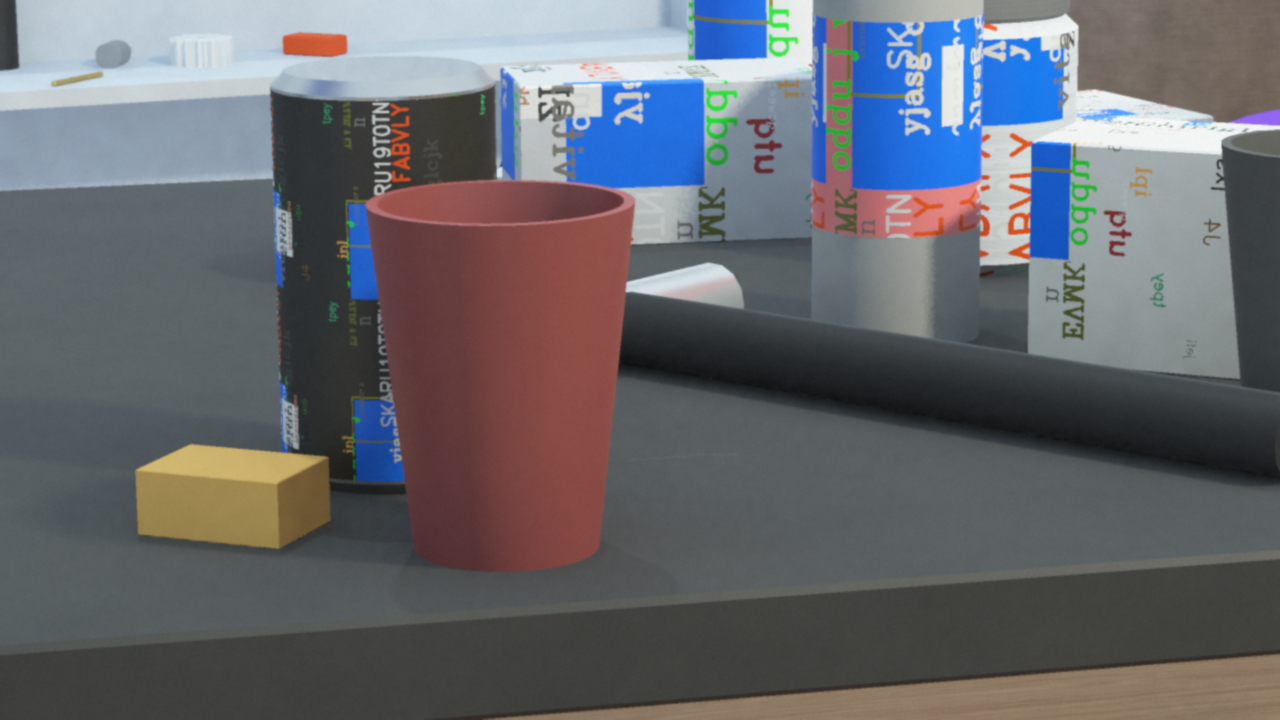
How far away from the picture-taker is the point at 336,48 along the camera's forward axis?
110.87 inches

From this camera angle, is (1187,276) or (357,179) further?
(1187,276)

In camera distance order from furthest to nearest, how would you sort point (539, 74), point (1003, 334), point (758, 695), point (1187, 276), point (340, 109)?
point (539, 74) → point (1003, 334) → point (1187, 276) → point (340, 109) → point (758, 695)

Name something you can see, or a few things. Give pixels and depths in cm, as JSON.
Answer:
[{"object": "cup", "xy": [503, 362], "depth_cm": 87.0}, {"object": "block", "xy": [233, 496], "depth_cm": 91.5}]

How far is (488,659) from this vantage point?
2.811ft

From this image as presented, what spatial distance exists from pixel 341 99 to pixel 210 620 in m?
0.172

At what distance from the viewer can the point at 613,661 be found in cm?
86.5

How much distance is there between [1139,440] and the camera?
0.994 metres

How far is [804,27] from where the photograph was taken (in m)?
1.457

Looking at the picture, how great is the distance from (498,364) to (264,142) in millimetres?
2050

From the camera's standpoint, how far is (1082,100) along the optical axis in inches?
58.70

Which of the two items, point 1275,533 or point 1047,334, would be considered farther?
point 1047,334

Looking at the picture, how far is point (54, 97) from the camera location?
8.634 feet

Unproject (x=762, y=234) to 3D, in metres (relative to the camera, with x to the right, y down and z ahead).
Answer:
(0.051, -0.052, 1.364)

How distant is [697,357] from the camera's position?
3.611 feet

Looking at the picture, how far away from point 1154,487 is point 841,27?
0.243 meters

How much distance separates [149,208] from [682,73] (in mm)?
255

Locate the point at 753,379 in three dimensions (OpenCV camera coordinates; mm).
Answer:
(37, 6, 1090)
